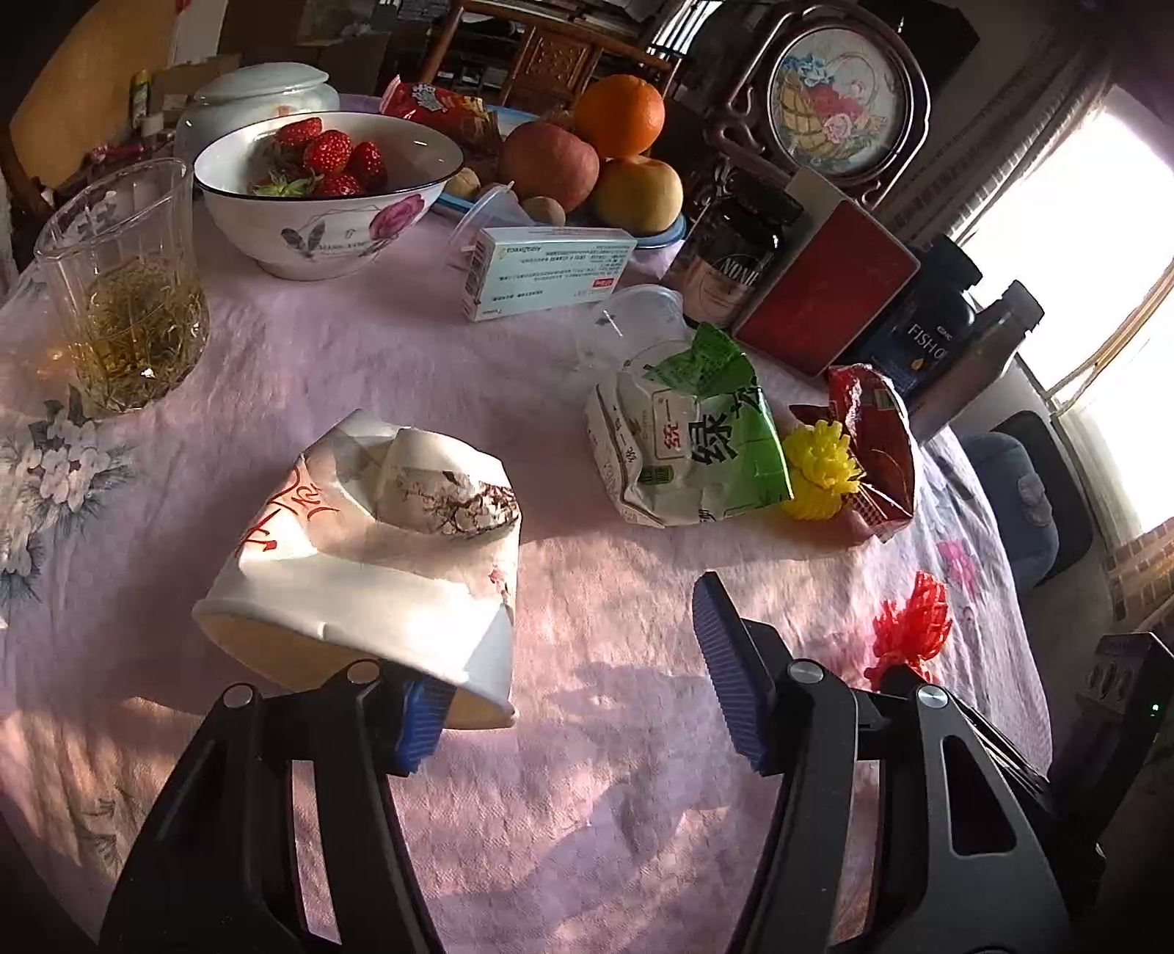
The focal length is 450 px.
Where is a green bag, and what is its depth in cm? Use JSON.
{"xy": [705, 441], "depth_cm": 16.5}
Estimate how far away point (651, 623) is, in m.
0.166
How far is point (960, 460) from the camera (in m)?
0.409
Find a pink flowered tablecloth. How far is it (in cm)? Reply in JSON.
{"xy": [588, 808], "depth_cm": 11.6}
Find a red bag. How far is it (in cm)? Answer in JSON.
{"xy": [874, 441], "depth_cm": 23.7}
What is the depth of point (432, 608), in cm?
8.8
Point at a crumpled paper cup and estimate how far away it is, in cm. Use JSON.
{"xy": [367, 558], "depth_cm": 9.1}
